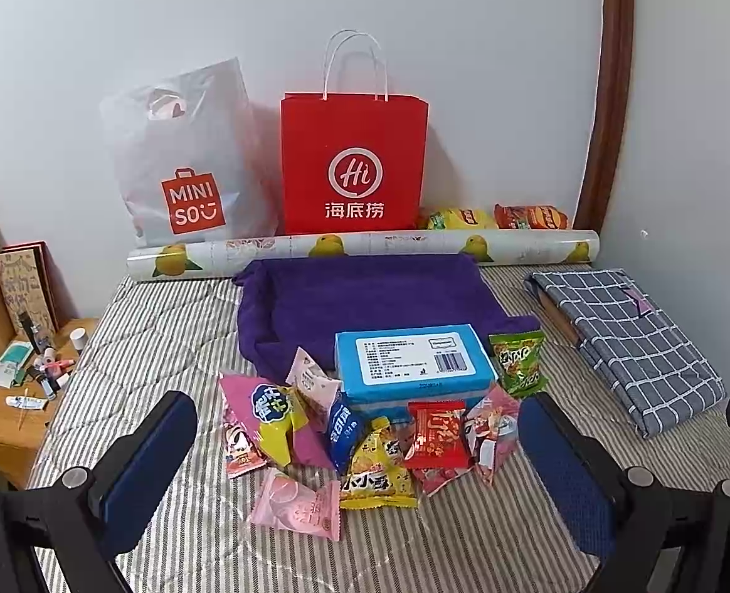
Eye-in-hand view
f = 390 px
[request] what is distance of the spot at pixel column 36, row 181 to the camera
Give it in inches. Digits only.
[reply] 21.9
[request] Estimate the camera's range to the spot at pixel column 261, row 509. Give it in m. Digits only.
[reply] 0.276
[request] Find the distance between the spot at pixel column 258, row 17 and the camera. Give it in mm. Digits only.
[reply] 508
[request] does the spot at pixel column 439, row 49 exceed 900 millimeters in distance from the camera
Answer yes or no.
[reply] No
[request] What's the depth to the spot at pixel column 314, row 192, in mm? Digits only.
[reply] 587
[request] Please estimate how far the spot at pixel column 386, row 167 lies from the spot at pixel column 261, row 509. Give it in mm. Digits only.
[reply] 498
